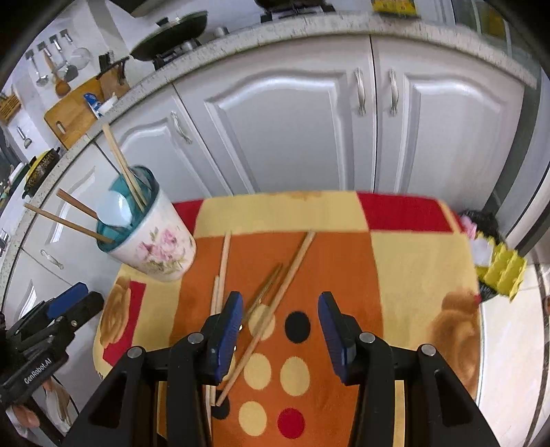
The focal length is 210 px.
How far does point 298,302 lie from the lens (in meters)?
0.224

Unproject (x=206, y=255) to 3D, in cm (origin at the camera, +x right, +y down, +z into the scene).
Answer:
(-10.4, 1.6, 29.8)

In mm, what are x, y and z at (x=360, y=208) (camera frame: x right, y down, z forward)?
(112, -48, 268)

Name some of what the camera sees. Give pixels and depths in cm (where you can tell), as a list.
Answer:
- gold fork (266, 289): 24.2 cm
- yellow egg carton (504, 272)
- cup (155, 251): 22.9 cm
- black bag (481, 220)

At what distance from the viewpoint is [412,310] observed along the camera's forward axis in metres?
0.182

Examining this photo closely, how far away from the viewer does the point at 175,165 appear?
1.942ft

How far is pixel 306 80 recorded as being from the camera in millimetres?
334

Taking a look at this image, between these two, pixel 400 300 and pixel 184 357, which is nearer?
pixel 184 357

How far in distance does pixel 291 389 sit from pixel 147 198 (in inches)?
11.82

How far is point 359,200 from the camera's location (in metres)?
0.275

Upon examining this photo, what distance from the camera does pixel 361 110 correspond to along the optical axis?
36.2 cm

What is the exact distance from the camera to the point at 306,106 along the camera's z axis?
0.387m

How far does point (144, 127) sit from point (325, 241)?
59.7 centimetres

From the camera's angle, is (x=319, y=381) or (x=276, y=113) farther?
(x=276, y=113)

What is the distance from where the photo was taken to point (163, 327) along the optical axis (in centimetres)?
24.8

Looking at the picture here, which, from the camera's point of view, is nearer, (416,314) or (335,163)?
(416,314)

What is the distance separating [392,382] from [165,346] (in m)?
0.276
